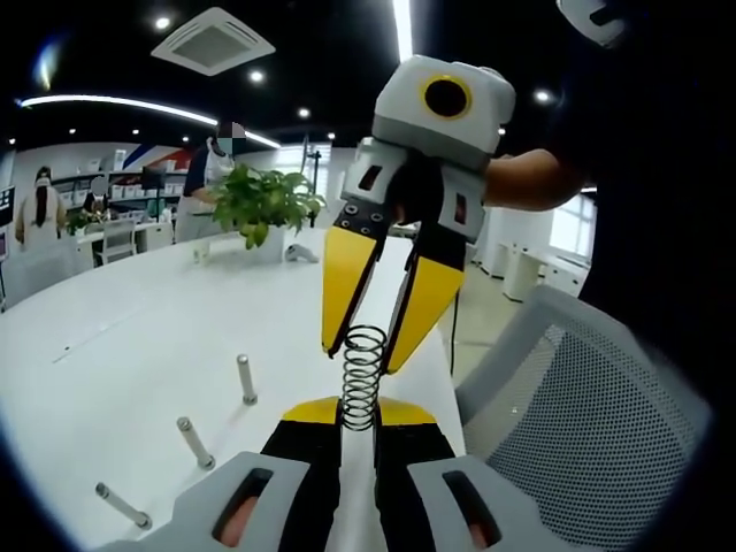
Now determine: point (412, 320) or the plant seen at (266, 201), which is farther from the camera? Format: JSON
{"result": "plant seen at (266, 201)"}

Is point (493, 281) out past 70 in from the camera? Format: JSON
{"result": true}

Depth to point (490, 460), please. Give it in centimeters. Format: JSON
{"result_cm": 17.4}

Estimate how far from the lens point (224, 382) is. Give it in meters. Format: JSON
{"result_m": 0.237}

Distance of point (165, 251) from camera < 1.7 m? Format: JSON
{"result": true}

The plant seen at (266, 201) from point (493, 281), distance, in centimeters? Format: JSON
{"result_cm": 443.9}

